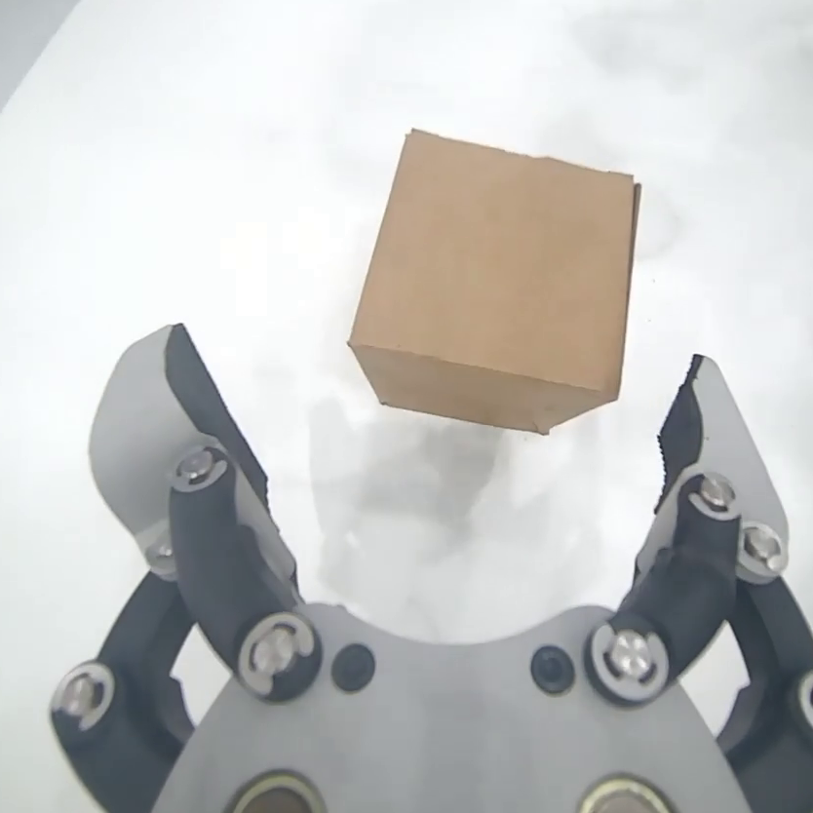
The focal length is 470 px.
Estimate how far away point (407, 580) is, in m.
0.187
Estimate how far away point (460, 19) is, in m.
0.285
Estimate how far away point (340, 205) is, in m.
0.241
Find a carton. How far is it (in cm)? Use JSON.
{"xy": [494, 285], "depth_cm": 14.2}
